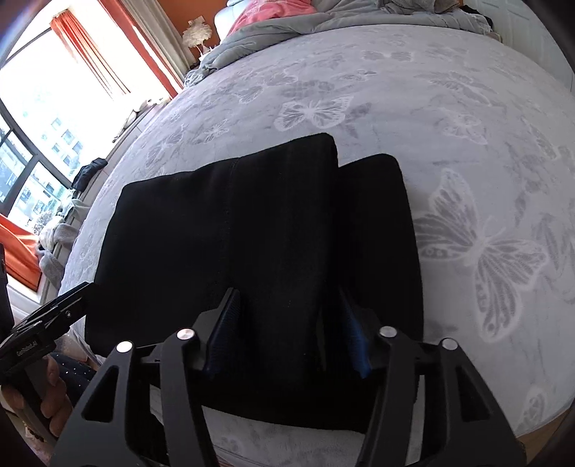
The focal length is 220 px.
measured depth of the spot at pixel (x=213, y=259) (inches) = 5
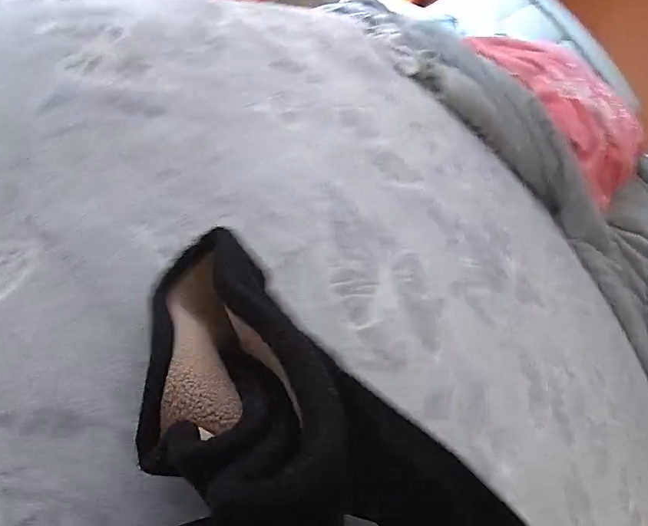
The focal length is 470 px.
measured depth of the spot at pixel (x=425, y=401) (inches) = 12
